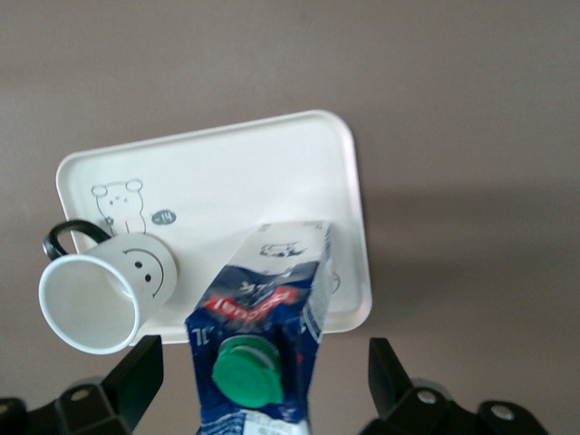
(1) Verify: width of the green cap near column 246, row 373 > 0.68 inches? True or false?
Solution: true
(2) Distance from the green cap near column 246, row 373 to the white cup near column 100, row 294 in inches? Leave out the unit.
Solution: 10.3
